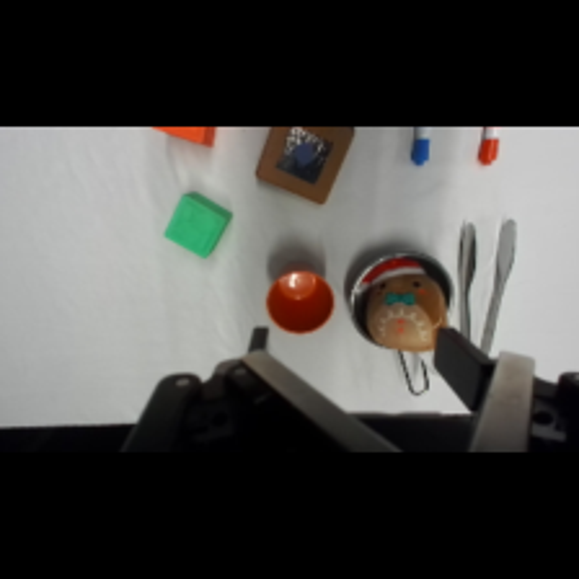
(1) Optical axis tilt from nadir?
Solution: 19 degrees
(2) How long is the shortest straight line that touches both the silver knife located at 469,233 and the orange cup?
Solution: 0.192 metres
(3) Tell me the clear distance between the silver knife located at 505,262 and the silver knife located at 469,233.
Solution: 0.024 metres
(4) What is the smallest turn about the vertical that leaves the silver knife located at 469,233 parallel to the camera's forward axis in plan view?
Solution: 6 degrees
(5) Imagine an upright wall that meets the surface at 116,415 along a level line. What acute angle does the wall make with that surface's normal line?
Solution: 0 degrees
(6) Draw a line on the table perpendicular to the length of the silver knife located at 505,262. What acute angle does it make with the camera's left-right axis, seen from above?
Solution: 0 degrees
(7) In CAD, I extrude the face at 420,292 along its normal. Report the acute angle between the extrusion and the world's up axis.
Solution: 44 degrees
